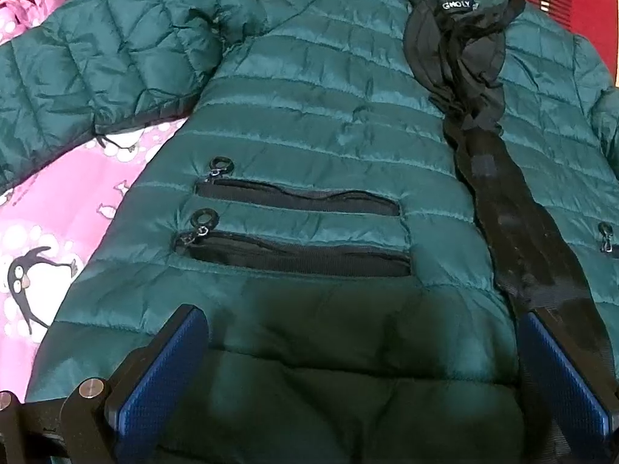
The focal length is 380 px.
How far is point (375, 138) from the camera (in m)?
0.255
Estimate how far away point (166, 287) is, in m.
0.142
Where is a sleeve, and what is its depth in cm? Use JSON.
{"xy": [129, 55], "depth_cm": 24.1}
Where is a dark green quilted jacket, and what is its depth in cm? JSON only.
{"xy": [352, 419], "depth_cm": 11.7}
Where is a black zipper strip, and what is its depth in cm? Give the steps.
Pixel: (234, 189)
Endpoints: (196, 187), (399, 207)
Size in the image = sqrt((399 - 196)^2 + (207 - 187)^2) = 204 px
Physical size ≈ 11.2 cm
Depth = focal length * physical size / size in the image = 380 * 11.2 / 204 = 20.9 cm
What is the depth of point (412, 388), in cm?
12.7
